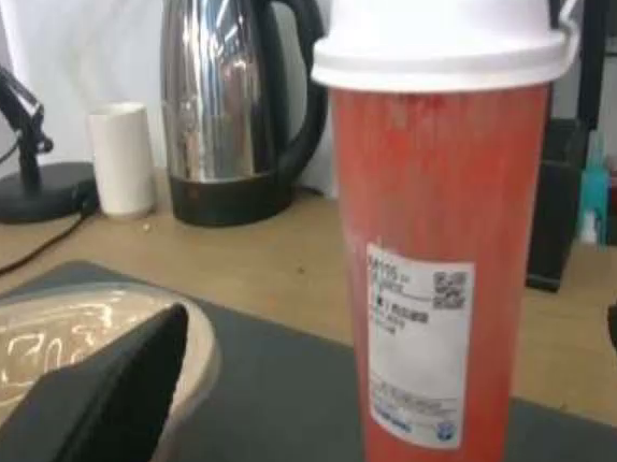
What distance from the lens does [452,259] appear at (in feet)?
0.56

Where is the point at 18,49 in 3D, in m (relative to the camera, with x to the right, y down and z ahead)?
(-0.551, -0.259, 1.058)

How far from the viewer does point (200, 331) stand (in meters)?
0.28

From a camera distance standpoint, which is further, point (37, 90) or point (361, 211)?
point (37, 90)

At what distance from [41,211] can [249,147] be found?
0.28 m

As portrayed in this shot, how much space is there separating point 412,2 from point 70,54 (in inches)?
37.15

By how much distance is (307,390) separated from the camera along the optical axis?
0.36 meters

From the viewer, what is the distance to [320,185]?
2.324ft

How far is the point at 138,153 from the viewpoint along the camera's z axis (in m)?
0.65

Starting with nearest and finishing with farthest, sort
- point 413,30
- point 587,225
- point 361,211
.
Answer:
1. point 413,30
2. point 361,211
3. point 587,225

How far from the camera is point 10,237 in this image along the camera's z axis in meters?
0.65

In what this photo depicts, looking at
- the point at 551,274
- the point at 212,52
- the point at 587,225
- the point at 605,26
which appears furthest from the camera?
the point at 605,26

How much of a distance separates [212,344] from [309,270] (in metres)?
0.25

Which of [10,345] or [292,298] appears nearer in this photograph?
[10,345]

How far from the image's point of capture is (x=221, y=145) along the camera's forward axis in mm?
612

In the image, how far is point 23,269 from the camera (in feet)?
1.87

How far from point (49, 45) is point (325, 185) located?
0.61m

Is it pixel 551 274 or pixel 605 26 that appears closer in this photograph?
pixel 551 274

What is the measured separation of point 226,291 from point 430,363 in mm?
330

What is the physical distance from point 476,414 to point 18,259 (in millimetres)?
552

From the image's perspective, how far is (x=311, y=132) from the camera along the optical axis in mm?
614

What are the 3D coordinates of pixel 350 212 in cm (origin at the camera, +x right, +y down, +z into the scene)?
(1.6, -0.5, 19.1)

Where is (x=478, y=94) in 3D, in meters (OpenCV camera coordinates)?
(0.051, -0.030, 0.151)
